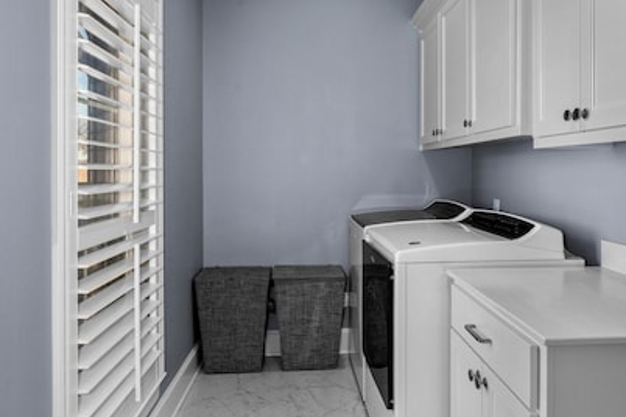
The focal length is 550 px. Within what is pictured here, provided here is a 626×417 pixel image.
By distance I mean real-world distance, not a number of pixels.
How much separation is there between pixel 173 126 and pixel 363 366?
64.1 inches

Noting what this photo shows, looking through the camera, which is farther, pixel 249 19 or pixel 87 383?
pixel 249 19

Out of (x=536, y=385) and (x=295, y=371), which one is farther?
(x=295, y=371)

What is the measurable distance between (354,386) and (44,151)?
7.88ft

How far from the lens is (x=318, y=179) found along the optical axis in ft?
12.5

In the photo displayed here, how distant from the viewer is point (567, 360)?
129cm

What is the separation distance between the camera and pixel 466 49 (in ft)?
8.72

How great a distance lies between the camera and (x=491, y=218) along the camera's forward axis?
266 cm

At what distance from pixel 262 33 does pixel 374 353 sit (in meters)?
2.27

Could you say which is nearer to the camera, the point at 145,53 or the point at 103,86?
the point at 103,86

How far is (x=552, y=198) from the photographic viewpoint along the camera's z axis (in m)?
2.54

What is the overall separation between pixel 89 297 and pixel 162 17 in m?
1.46

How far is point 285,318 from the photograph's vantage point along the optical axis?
11.5 feet

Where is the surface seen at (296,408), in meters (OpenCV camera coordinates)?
(-0.09, 1.07, 3.03)

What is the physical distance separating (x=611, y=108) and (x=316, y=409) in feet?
7.15

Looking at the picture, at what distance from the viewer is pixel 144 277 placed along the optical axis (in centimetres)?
235

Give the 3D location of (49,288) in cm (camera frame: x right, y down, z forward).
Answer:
(-71, 21, 152)

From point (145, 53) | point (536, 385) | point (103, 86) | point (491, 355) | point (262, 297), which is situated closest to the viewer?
point (536, 385)

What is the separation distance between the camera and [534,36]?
1941 millimetres

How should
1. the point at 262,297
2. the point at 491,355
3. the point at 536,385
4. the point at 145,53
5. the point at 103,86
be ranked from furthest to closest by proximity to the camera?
the point at 262,297 → the point at 145,53 → the point at 103,86 → the point at 491,355 → the point at 536,385

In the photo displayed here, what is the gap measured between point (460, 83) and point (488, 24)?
18.2 inches

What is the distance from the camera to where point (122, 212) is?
6.73ft

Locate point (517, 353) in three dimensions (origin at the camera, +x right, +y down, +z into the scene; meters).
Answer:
(0.52, 0.37, 1.42)
